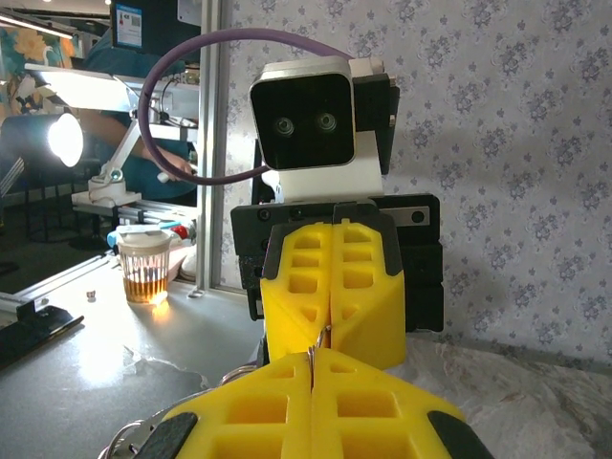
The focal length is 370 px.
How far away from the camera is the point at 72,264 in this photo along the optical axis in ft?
8.458

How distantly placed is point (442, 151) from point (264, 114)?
54.6cm

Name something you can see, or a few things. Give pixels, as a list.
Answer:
- keyring (318,340)

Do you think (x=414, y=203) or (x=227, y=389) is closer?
(x=227, y=389)

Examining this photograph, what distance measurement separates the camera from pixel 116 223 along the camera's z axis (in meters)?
1.194

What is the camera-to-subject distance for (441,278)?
0.181 m

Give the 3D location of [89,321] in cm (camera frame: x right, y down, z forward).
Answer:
(-36.3, 15.3, 61.6)

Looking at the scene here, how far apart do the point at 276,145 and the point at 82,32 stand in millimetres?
5335

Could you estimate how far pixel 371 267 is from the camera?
0.132 meters

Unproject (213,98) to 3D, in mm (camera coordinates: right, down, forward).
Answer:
(-169, -239, 673)

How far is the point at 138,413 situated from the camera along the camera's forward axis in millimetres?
445

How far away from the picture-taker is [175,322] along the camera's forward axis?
639 mm

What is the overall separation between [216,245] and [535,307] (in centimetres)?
61.9

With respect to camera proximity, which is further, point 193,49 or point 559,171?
point 559,171

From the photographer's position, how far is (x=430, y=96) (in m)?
0.621

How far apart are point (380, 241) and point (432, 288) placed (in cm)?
5.2

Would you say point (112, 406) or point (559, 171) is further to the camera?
point (559, 171)

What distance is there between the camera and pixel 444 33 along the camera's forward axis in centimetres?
59.4
